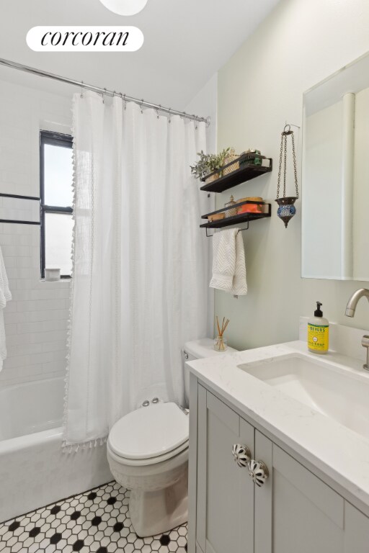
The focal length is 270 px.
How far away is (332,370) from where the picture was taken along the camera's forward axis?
870 millimetres

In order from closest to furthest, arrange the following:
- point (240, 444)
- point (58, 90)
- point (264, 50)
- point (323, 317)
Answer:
point (240, 444)
point (323, 317)
point (264, 50)
point (58, 90)

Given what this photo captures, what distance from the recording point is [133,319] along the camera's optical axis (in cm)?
162

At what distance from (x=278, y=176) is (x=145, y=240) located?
0.83 m

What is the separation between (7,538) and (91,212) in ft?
5.36

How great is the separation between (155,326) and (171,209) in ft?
2.47

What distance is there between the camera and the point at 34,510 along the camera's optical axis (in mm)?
1397

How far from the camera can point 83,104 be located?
150cm

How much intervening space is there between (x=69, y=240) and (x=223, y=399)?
188 cm

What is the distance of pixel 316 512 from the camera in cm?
51

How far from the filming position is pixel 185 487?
137 cm

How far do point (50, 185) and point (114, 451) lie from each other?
191 centimetres

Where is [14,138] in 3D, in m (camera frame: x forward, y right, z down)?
(1.87, -1.19, -0.97)

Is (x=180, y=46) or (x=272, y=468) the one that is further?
(x=180, y=46)

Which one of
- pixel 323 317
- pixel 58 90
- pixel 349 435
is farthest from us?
pixel 58 90

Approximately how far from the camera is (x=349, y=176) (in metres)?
0.97

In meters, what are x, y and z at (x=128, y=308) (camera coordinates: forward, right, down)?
(1.62, -0.34, 0.20)

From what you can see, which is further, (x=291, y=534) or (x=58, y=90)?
(x=58, y=90)

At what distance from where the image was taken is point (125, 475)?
45.4 inches

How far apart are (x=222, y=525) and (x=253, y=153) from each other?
1432mm

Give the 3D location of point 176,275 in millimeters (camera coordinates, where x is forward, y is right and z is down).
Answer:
(1733, -49, -7)

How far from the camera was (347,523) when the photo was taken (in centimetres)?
45

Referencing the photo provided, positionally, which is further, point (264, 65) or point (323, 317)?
point (264, 65)
